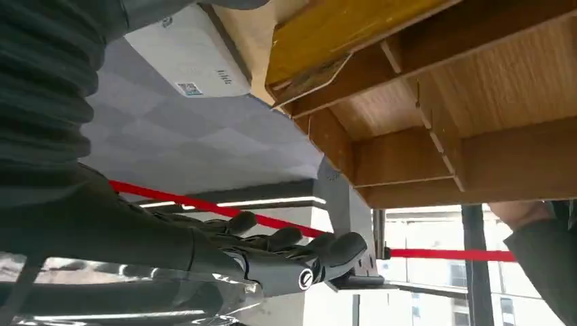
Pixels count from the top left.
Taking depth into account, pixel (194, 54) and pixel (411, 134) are 21 centimetres apart.
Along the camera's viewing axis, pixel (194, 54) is 27 centimetres out.
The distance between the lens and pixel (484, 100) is 23 centimetres.
